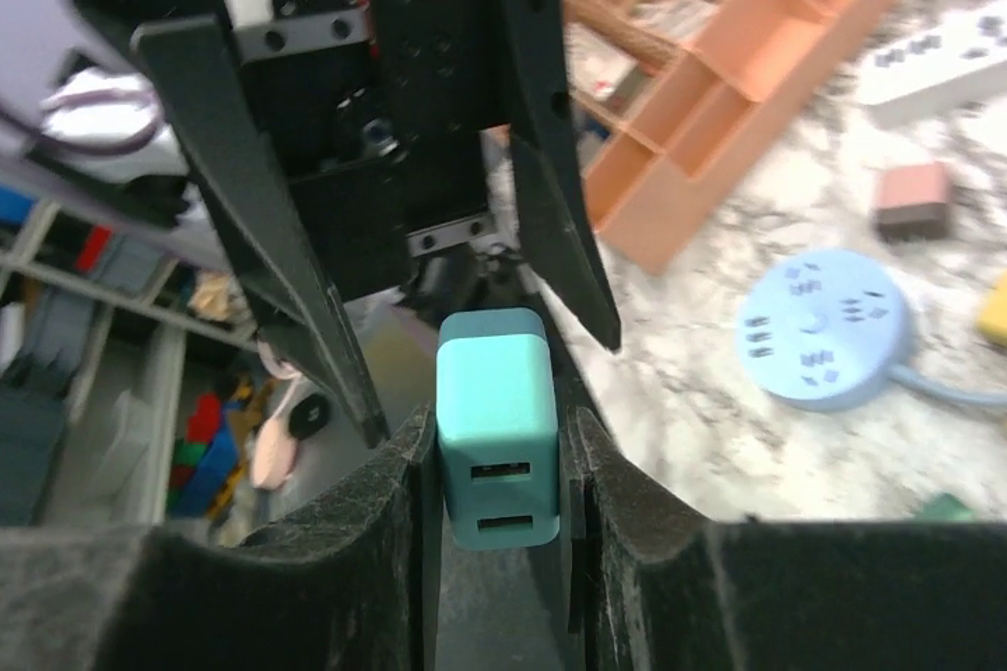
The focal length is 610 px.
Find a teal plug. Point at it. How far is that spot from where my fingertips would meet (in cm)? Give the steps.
Where the fingertips would meet: pixel (508, 414), depth: about 14.9 cm
Teal plug: pixel (495, 394), depth: about 12.8 cm
Forward = object depth - fingertip depth = 12.8 - 14.9 = -2.1 cm
Right of the fingertips: about -0.2 cm
Down from the fingertips: about -0.7 cm
Straight-line distance = sqrt(forward^2 + right^2 + down^2) = sqrt((-2.1)^2 + (-0.2)^2 + (-0.7)^2) = 2.2 cm
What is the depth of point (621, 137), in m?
0.52
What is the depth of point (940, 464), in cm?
35.0
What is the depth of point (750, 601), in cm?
3.5
